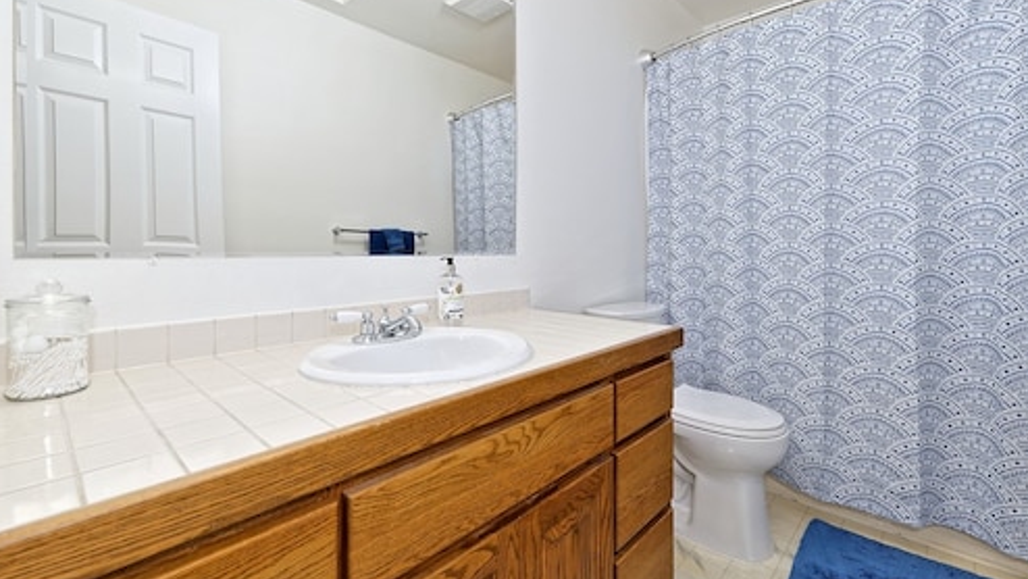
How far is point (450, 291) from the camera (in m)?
1.279
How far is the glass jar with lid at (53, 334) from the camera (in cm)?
72.5
